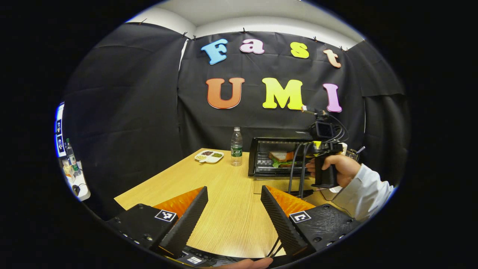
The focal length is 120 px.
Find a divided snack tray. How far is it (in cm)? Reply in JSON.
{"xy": [209, 156], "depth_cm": 65.9}
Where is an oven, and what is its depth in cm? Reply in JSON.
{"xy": [282, 157], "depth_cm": 47.6}
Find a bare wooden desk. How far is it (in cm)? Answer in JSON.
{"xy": [231, 194], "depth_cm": 35.3}
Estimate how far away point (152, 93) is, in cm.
63.2
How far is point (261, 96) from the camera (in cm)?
84.1
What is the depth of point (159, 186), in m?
0.34
